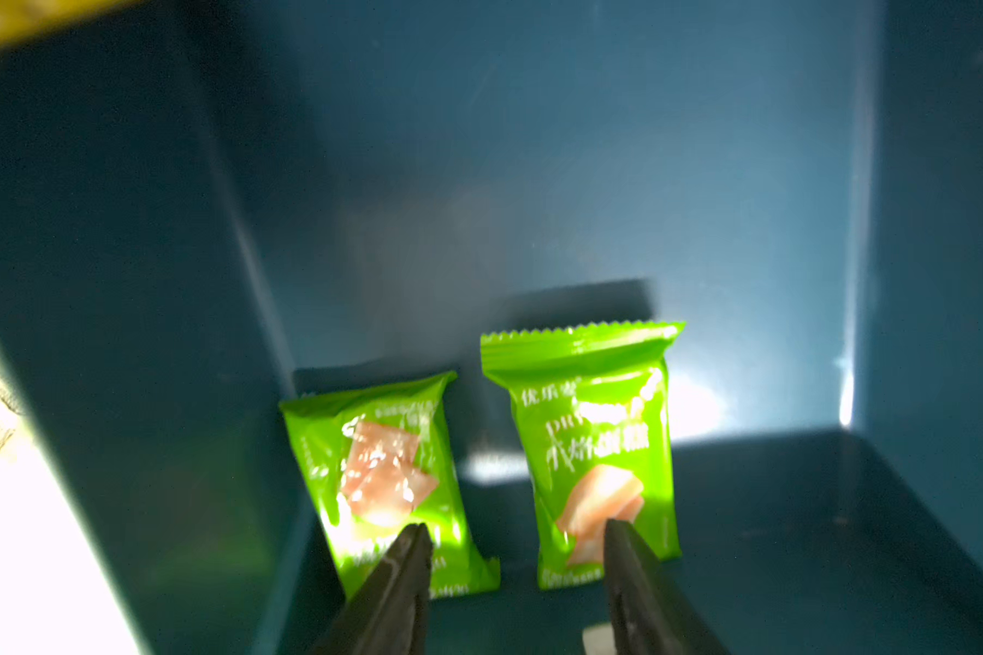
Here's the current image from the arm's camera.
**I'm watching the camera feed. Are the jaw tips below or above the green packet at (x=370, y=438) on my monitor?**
The jaw tips appear below the green packet at (x=370, y=438) in the photo.

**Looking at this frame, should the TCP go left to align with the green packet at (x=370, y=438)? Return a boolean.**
True

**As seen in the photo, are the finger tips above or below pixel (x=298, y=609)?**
In the photo, the finger tips are above pixel (x=298, y=609).

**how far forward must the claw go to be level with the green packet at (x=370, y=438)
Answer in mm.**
About 21 mm, forward only.

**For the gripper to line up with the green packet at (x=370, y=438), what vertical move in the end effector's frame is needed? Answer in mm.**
It's 12 mm up.

